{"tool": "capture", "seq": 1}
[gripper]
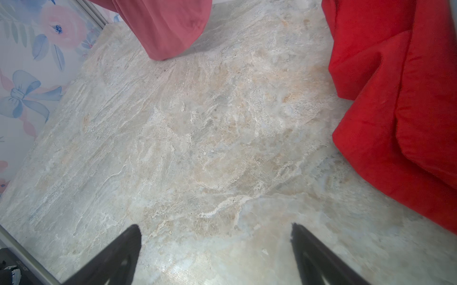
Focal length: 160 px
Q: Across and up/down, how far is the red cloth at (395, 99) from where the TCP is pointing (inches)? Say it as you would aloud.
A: Right by eight inches; up by two inches.
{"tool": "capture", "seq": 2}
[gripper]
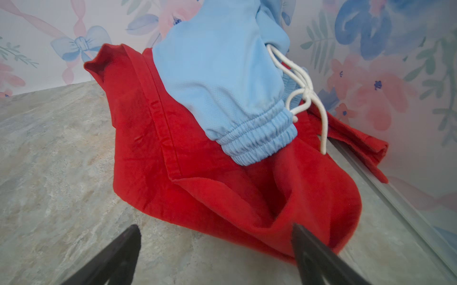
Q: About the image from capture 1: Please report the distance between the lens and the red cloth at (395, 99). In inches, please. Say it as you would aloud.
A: Eight inches.
